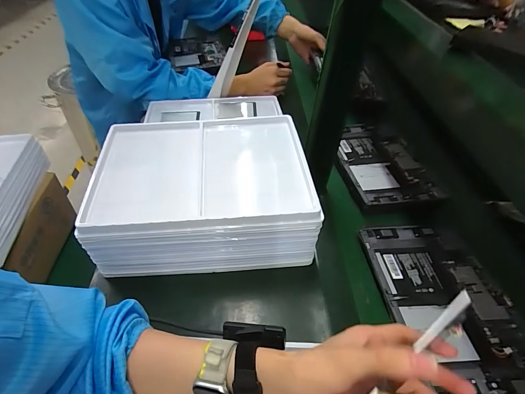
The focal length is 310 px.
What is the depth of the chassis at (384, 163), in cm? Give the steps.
Edge pixels: (348, 126), (412, 206)
Real size ≈ 20.8 cm
Size in the image = sqrt((412 - 348)^2 + (206 - 126)^2) = 102 px
Distance = focal length * real size / size in the image = 310 * 20.8 / 102 = 63.2 cm
